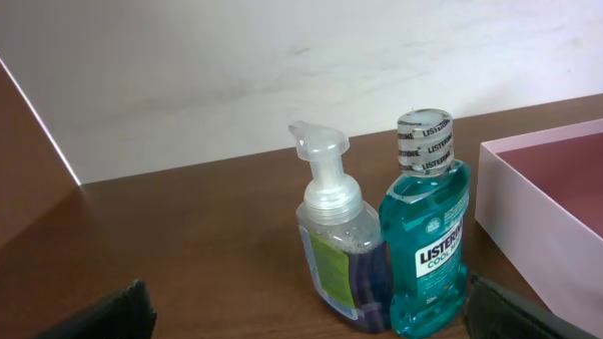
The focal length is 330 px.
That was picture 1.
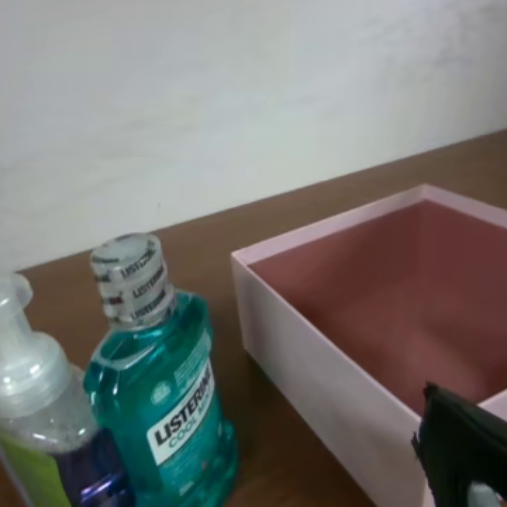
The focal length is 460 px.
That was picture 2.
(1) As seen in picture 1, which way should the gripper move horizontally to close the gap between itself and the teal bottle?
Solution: Right.
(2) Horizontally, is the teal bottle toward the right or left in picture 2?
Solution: Left.
